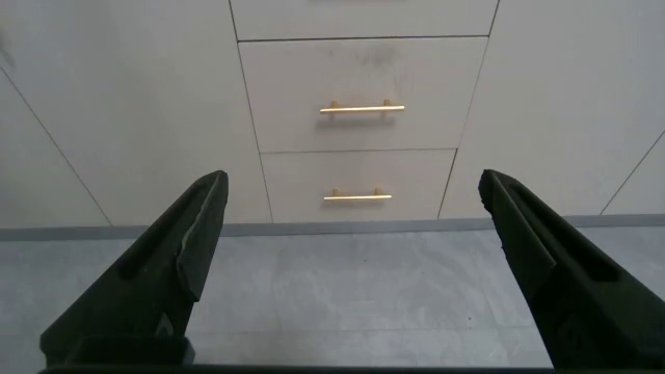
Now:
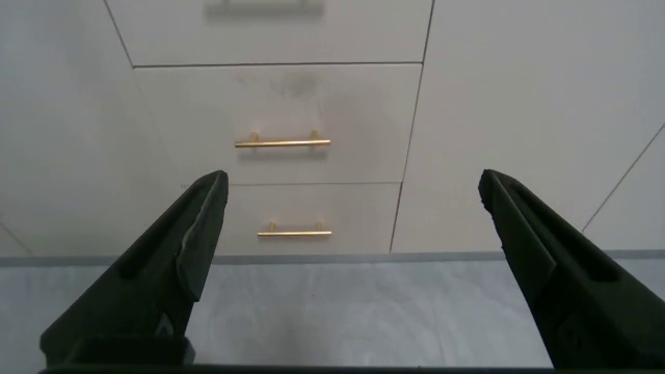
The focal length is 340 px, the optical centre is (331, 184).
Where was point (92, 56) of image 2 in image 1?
[207, 30]
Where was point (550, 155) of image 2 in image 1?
[589, 123]
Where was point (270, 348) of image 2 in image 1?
[334, 303]
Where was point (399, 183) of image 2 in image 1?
[454, 149]
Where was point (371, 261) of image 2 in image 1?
[416, 230]
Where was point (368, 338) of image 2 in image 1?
[422, 294]
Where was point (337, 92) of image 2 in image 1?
[411, 64]
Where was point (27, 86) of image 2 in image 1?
[144, 58]
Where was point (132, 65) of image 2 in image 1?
[237, 40]
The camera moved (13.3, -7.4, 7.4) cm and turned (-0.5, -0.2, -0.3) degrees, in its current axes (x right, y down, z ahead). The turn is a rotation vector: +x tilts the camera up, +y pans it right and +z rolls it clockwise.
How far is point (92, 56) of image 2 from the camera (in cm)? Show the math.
In image 1: (207, 30)
Lens distortion: small
With the camera's turn undone = (207, 30) rotated by (0.5, 0.2, 0.3) degrees = (209, 26)
Shift in x = 209 - 92 = 117 px
Pixels from centre = 209 - 331 = -122 px
Depth = (focal length * move right - pixels from centre * move ahead) / shift = (340 * 13.3 - (-122) * 7.4) / 117 = (4522 - (-902.8)) / 117 = 5424.8 / 117 = 46.4 cm
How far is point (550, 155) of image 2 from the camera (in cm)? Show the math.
In image 1: (589, 123)
Lens distortion: small
With the camera's turn undone = (589, 123) rotated by (0.5, 0.2, 0.3) degrees = (592, 121)
Shift in x = 592 - 550 = 42 px
Pixels from centre = 592 - 331 = 261 px
Depth = (focal length * move right - pixels from centre * move ahead) / shift = (340 * 13.3 - 261 * 7.4) / 42 = (4522 - 1931.4) / 42 = 2590.6 / 42 = 61.7 cm
